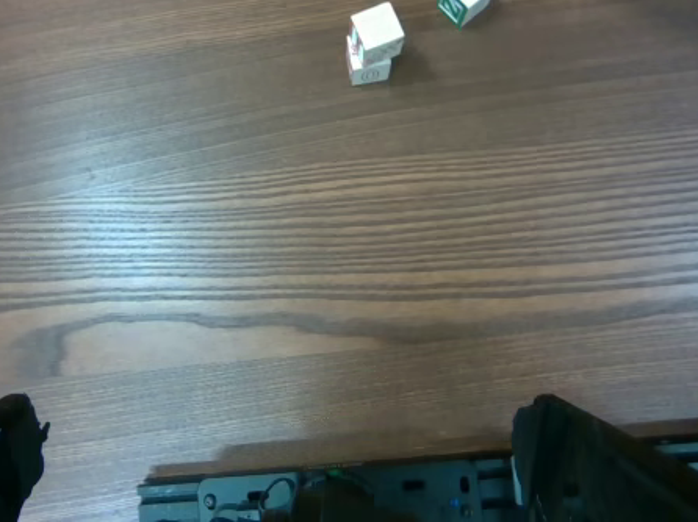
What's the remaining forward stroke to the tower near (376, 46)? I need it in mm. 315 millimetres
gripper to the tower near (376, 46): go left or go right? right
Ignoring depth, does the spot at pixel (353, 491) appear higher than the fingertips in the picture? no
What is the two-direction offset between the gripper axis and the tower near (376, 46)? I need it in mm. right by 63 millimetres and up by 39 millimetres
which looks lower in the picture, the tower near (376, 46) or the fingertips the fingertips
